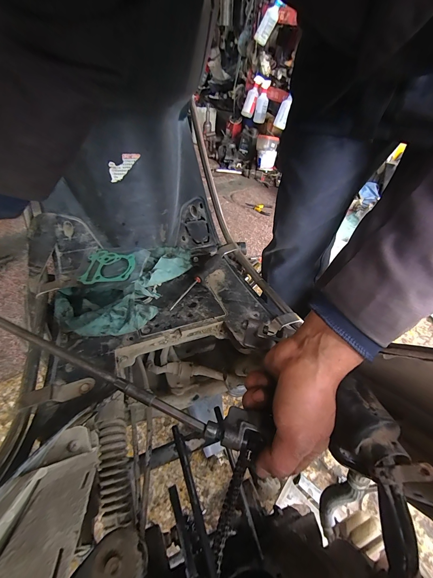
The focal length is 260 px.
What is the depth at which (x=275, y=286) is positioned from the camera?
598mm

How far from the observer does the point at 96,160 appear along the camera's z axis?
47.6 centimetres

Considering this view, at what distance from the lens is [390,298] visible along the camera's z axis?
0.200 m

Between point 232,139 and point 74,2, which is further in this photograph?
point 232,139

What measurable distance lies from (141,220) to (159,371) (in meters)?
0.314

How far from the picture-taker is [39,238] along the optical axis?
55.1cm

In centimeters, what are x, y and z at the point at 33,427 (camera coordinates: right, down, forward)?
(-22.3, 16.8, 32.0)

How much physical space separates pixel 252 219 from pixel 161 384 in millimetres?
1034

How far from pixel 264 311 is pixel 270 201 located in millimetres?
1194

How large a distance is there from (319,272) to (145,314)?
37.0 centimetres

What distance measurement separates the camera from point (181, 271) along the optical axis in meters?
0.578

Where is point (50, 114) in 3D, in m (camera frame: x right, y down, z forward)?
(-0.167, -0.175, 0.264)

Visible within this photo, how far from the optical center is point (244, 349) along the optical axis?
16.32 inches

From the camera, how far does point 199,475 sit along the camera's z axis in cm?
58.4

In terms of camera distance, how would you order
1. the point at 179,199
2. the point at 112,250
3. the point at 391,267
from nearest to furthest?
the point at 391,267 < the point at 112,250 < the point at 179,199

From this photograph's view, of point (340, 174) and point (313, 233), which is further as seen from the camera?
point (313, 233)

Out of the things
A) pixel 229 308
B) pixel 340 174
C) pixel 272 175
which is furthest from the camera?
pixel 272 175

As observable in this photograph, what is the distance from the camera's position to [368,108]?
0.338 metres

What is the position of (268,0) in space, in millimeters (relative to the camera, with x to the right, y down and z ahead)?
(288, -1609, 1466)

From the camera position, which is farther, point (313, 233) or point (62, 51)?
point (313, 233)

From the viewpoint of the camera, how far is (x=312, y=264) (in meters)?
0.539

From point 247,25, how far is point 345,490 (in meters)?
2.249

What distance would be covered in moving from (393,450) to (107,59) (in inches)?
16.76
